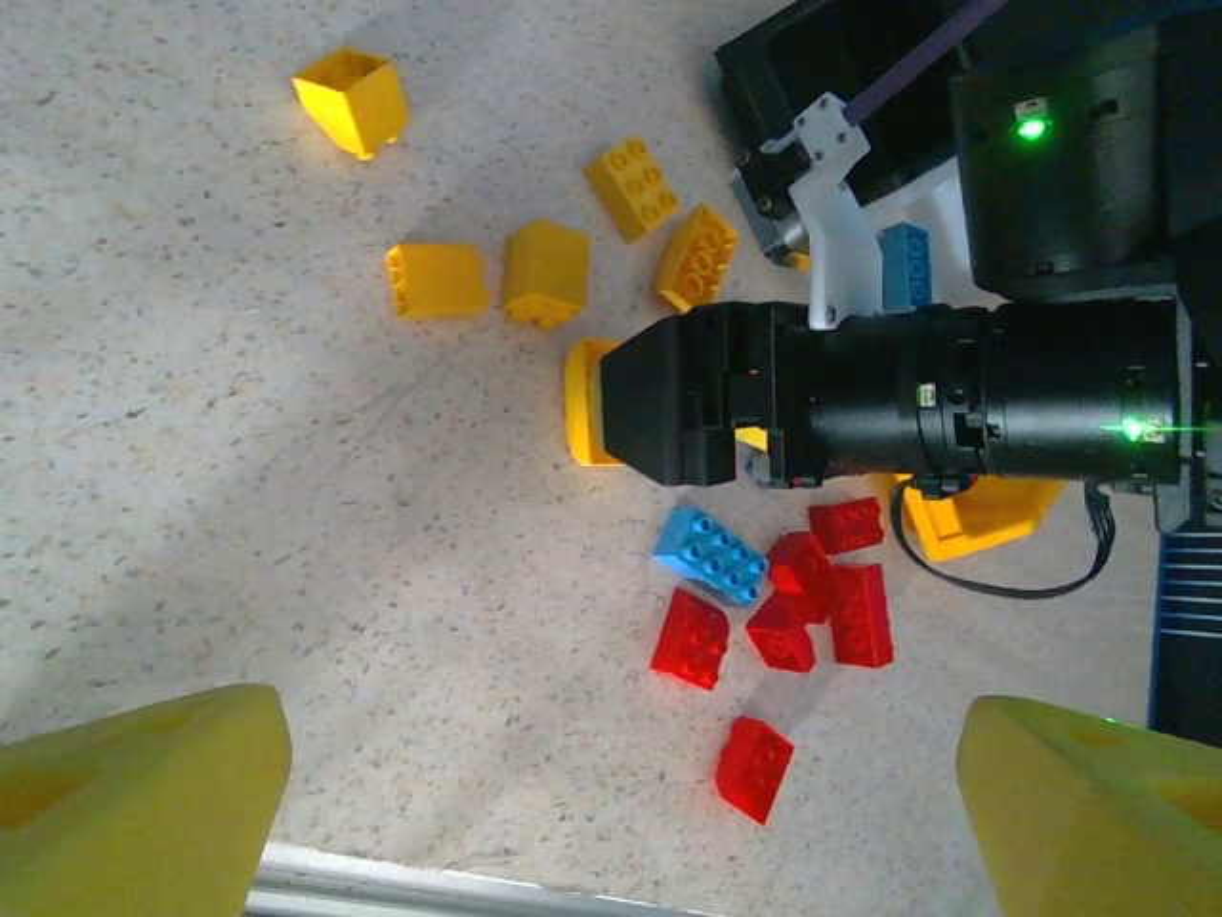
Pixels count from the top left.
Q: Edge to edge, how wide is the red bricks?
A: 3.3 centimetres
